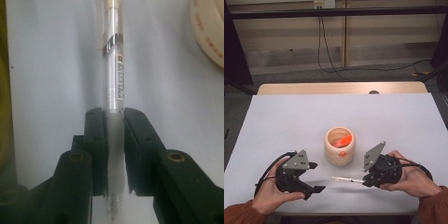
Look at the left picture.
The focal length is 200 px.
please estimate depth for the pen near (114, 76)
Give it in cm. It's roughly 8.7 cm from the lens.
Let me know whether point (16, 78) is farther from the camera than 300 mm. no
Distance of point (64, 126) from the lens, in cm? About 15.1 cm from the camera.
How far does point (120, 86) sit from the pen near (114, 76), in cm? Around 0.5 cm, point to point.
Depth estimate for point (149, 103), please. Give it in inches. Close to 6.3 in.
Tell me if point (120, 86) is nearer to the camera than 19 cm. yes
